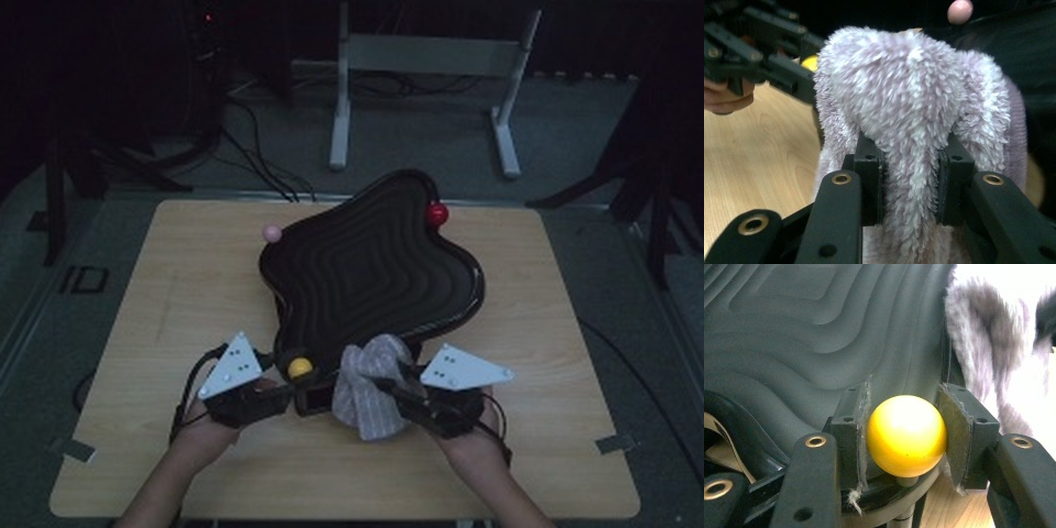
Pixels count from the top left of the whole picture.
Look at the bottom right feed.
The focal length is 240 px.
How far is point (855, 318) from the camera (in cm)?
19.2
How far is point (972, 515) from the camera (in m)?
0.198
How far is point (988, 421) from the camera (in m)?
0.072
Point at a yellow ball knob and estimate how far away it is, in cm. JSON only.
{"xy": [907, 436], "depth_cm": 8.3}
